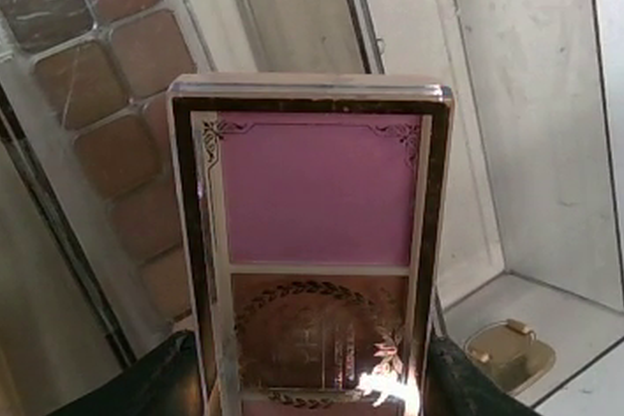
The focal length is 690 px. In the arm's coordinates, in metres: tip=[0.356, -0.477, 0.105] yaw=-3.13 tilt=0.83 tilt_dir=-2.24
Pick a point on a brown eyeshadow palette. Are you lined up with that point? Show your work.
Brown eyeshadow palette: pixel (83, 25)
Going straight down, the gripper lands at: (314, 349)
Error right in the image ~ -0.021 m
Error up in the image ~ 0.070 m
Image right, in the arm's axes = (cos(yaw), sin(yaw)) = (cos(-3.13), sin(-3.13)) = (-1.000, -0.012)
Image up, in the arm's axes = (-sin(yaw), cos(yaw)) = (0.012, -1.000)
Move = error right * image right + error up * image up = -0.021 * (-1.000, -0.012) + 0.070 * (0.012, -1.000) = (0.022, -0.070) m
New position = tip + move = (0.356, -0.477) + (0.022, -0.070) = (0.378, -0.547) m
Length of the move = sqrt(0.022**2 + (-0.070)**2) = 0.073 m
Lined up (within 0.02 m)? 0.073 >= 0.02, so no
